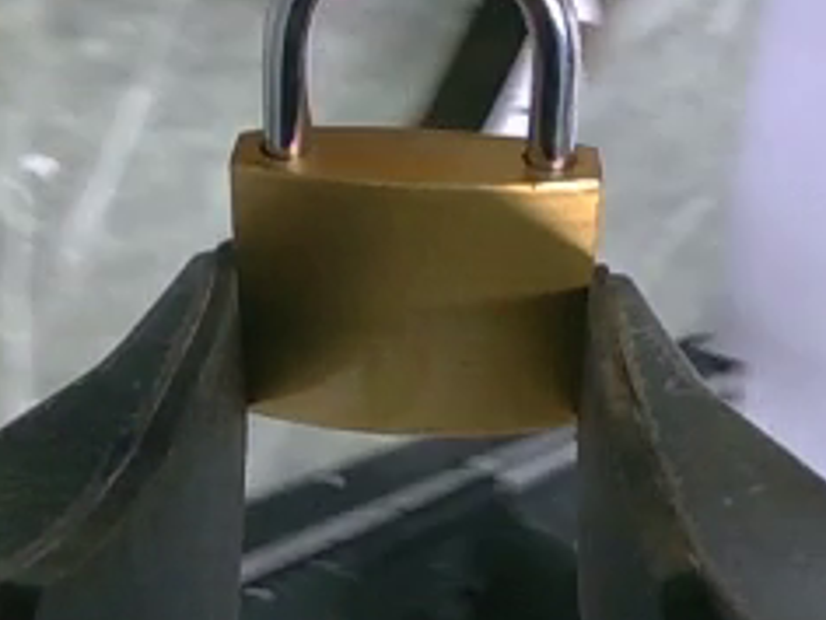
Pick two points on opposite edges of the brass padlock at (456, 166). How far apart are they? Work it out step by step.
Physical size: about 3.6 cm
Endpoints: (232, 166), (596, 166)
Size in pixels = 596 - 232 = 364 px
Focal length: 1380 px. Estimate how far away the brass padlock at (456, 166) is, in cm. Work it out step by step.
Distance from the camera = focal length * physical size / size in pixels = 1380 * 3.6 / 364 = 13.6 cm
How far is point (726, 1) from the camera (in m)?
0.779
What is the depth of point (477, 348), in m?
0.140
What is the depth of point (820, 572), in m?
0.070
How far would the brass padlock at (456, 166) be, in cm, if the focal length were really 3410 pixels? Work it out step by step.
Distance from the camera = focal length * physical size / size in pixels = 3410 * 3.6 / 364 = 33.7 cm
